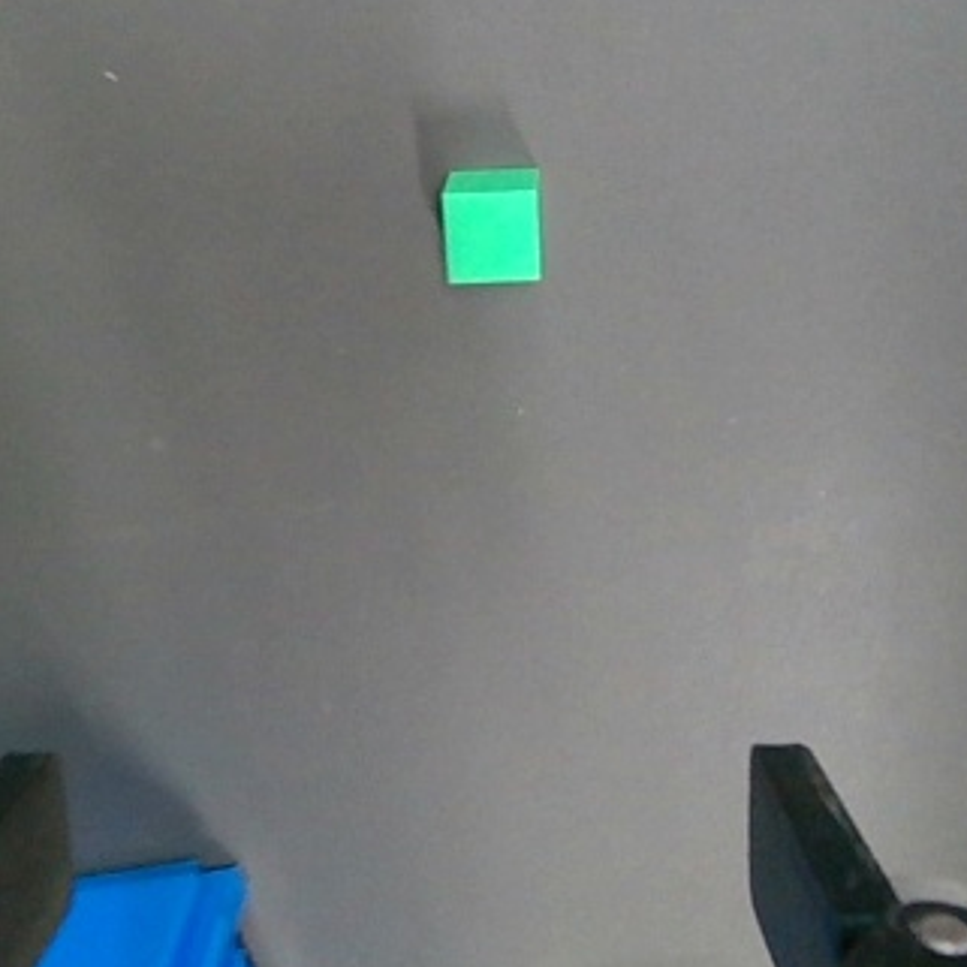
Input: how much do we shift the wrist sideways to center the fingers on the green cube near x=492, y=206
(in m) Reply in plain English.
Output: My estimate is 0.012 m right.
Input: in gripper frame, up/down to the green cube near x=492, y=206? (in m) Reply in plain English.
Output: Moving 0.104 m up aligns it.
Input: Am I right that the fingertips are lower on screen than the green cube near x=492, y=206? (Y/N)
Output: Y.
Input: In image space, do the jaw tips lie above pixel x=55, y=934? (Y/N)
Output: Y.
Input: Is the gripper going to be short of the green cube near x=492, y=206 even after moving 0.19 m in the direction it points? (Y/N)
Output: Y
